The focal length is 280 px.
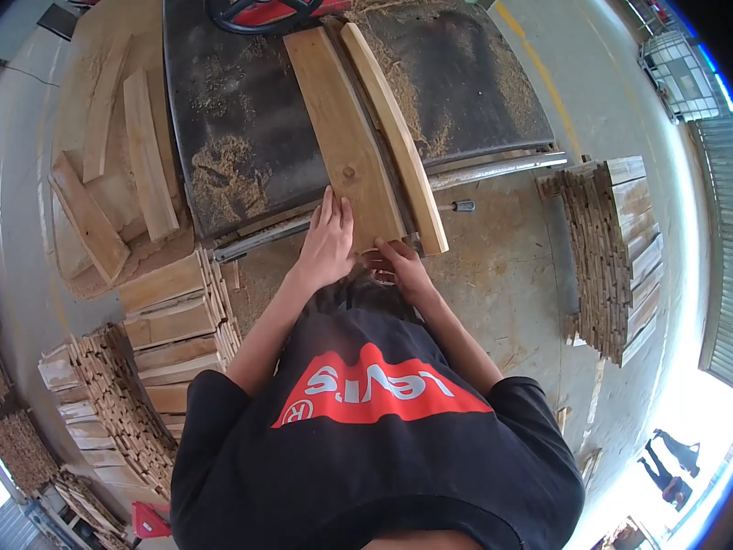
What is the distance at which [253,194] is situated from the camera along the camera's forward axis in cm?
51.0

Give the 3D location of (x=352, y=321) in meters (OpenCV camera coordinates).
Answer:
(-0.019, 0.062, 0.378)

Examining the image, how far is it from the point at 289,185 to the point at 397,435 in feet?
1.565

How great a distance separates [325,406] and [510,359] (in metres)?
1.621

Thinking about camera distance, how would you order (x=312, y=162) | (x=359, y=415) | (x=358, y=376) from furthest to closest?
(x=312, y=162)
(x=358, y=376)
(x=359, y=415)

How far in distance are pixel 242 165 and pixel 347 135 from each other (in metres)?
0.218

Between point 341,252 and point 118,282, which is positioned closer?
point 341,252

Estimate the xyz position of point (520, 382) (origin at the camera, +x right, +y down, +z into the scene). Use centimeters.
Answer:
(23.7, 15.6, 35.8)

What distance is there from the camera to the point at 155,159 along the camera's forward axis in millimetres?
469

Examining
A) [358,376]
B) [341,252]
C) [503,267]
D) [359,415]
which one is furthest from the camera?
[503,267]

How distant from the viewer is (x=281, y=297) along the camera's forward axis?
42.7 cm

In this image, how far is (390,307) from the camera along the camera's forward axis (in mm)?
503

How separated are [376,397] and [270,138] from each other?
505 millimetres

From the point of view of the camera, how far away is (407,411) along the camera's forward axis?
0.222m

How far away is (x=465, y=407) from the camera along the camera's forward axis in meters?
0.234

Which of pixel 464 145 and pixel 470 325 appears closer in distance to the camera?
pixel 464 145

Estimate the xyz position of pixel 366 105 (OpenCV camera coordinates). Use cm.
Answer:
(0.9, -33.1, 47.9)

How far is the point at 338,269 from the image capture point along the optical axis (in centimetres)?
45.8

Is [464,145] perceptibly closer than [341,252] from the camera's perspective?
No

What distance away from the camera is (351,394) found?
0.255m

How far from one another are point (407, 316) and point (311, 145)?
0.372 meters

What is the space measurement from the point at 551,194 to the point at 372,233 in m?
1.382

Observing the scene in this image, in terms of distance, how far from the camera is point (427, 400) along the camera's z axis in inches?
9.50
